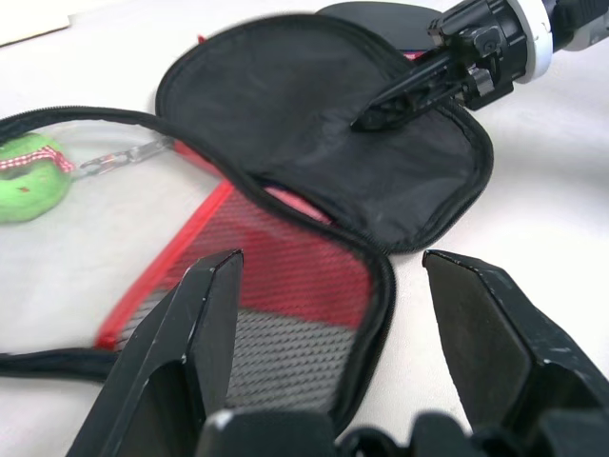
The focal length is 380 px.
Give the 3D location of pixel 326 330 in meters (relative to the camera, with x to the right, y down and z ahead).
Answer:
(0.010, 0.047, 0.174)

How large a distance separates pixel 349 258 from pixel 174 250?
3.73 inches

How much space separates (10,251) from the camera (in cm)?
21.4

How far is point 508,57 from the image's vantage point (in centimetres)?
20.8

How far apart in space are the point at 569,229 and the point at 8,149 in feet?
1.194

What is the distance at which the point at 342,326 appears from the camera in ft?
0.578

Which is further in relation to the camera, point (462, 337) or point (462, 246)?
point (462, 246)

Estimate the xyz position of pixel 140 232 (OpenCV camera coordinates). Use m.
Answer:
(-0.098, 0.001, 0.223)

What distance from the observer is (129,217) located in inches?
9.05

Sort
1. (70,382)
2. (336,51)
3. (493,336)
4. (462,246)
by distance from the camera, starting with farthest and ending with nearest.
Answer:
(336,51) > (462,246) > (70,382) > (493,336)

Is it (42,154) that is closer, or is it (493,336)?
(493,336)

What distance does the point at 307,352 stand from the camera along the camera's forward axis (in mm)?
166

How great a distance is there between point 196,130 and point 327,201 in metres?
0.111

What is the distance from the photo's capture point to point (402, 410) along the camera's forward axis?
15.9cm

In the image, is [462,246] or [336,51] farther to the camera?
[336,51]

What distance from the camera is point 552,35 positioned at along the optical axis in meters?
0.216

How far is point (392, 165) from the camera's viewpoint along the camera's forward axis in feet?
0.818

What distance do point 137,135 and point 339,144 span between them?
151 mm

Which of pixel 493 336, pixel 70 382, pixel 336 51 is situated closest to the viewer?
pixel 493 336

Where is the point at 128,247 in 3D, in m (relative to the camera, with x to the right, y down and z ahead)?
(-0.101, 0.010, 0.216)

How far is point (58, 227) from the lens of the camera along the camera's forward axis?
0.736 feet

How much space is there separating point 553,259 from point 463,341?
0.598ft

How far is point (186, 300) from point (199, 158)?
7.72 inches
